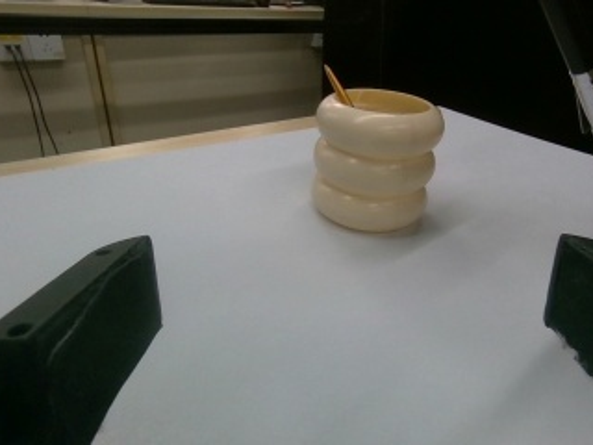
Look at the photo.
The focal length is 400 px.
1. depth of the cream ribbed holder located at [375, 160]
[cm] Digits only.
30.3
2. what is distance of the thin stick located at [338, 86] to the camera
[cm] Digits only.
33.0
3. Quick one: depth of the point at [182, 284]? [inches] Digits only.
10.6
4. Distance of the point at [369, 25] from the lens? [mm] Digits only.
1421
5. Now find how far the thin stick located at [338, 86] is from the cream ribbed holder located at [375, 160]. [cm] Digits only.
7.5
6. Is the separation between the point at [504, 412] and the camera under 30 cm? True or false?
True
